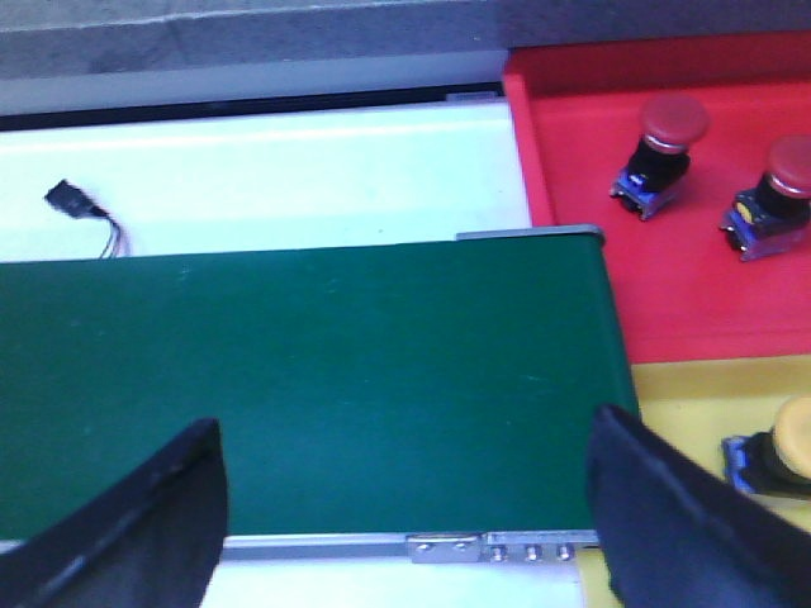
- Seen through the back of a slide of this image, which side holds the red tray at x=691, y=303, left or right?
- left
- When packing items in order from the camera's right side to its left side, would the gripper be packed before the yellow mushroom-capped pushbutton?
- no
